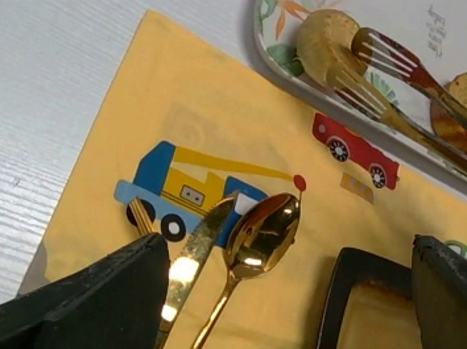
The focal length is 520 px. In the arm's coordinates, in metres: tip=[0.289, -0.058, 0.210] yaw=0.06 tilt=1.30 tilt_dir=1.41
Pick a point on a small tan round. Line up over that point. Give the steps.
Small tan round: at (326, 32)
Going straight down, the gripper lands at: (81, 304)
Gap right in the picture ≈ 0.137 m
Gap up in the picture ≈ 0.216 m
Picture right, in the arm's axes = (cos(yaw), sin(yaw)) = (cos(0.06), sin(0.06)) = (0.998, 0.060)
Picture up, in the arm's axes = (-sin(yaw), cos(yaw)) = (-0.060, 0.998)
Move = gap right × picture right + gap up × picture up = 0.137 × (0.998, 0.060) + 0.216 × (-0.060, 0.998) = (0.124, 0.224) m
Goal = tip + move = (0.289, -0.058) + (0.124, 0.224) = (0.413, 0.166) m
Distance to move = √(0.124² + 0.224²) = 0.256 m
Lined up before moving (within 0.02 m)? 0.256 ≥ 0.02, so no
